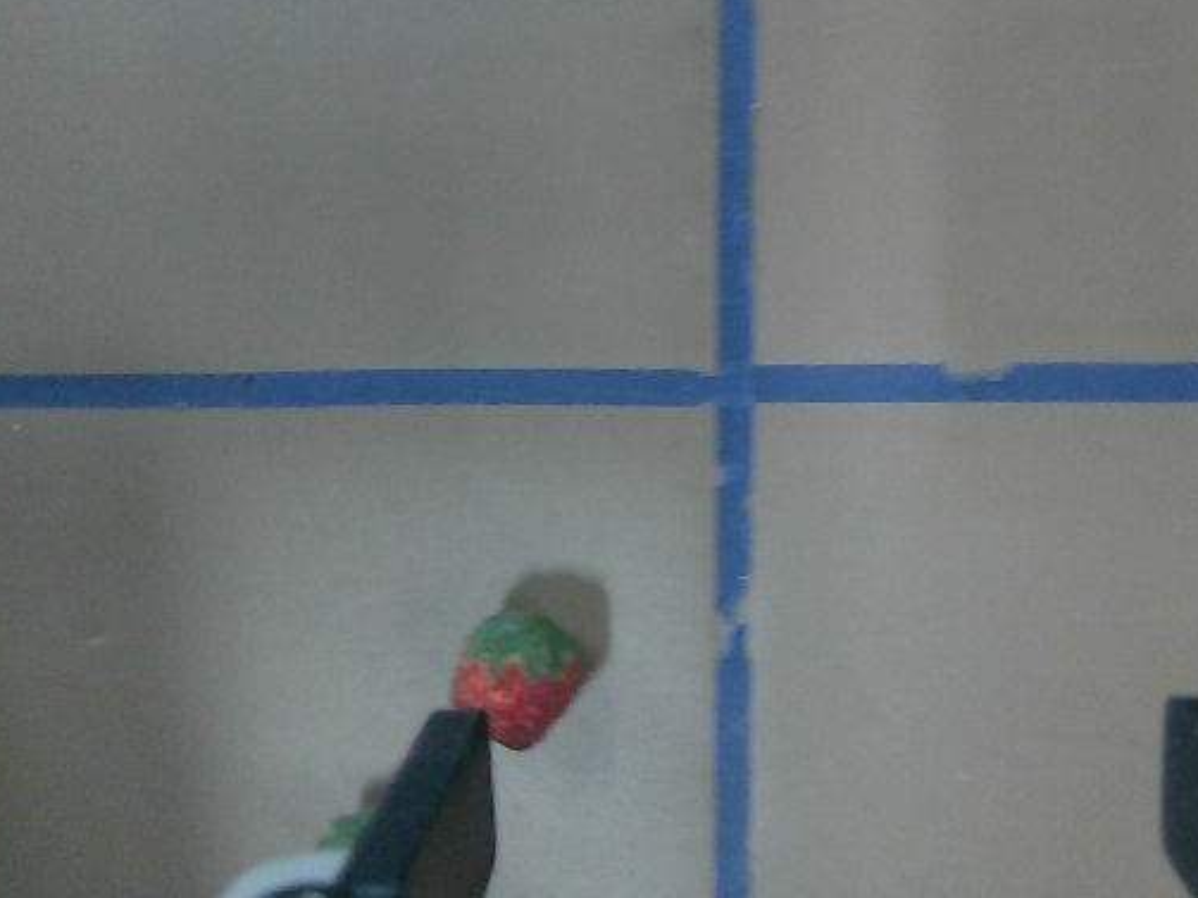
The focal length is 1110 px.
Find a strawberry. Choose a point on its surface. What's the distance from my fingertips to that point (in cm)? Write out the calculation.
Where the fingertips would meet: at (821, 728), depth ≈ 16.0 cm
Strawberry: at (520, 672), depth ≈ 27.3 cm
Ahead = object depth − fingertip depth = 27.3 − 16.0 = 11.3 cm
Right of the fingertips ≈ -6.6 cm
Down from the fingertips ≈ 2.7 cm
Straight-line distance = √(ahead² + right² + down²) = √(11.3² + (-6.6)² + 2.7²) = 13.4 cm
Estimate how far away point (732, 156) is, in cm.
28.4
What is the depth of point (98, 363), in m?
0.31
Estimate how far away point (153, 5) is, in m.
0.30
